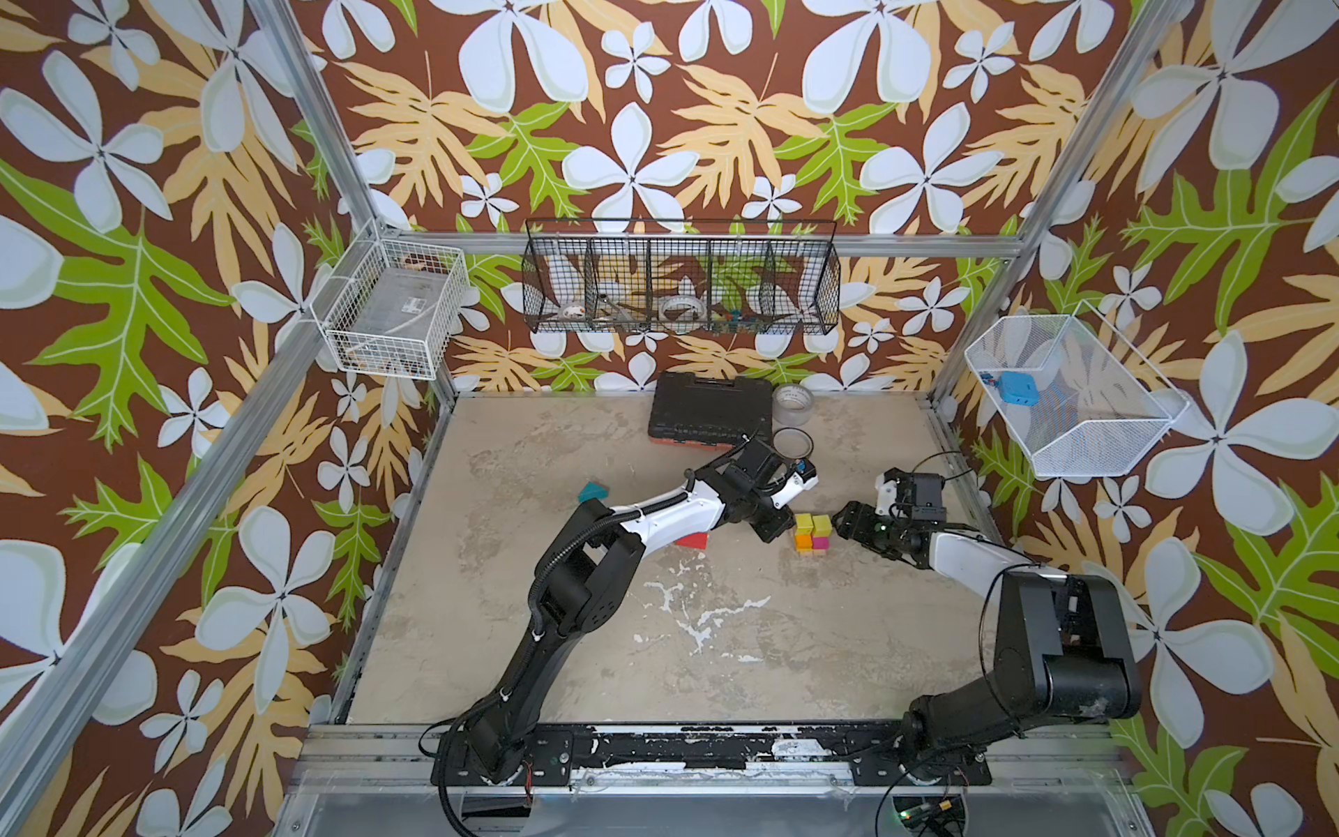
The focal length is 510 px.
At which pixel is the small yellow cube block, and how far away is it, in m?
(822, 528), 0.928 m
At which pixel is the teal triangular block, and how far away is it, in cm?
(591, 490), 103.6 cm
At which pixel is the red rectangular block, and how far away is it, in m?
(699, 540), 0.986 m
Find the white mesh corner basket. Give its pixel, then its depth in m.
(1079, 400), 0.829 m
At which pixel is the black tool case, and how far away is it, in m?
(690, 409), 1.149 m
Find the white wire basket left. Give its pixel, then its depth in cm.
(393, 308), 87.4 cm
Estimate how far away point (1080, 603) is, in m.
0.501
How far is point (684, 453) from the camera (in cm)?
110.9
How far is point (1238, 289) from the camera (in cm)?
59.6
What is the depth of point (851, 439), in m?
1.149
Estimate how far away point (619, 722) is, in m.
0.792
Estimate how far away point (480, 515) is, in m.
1.024
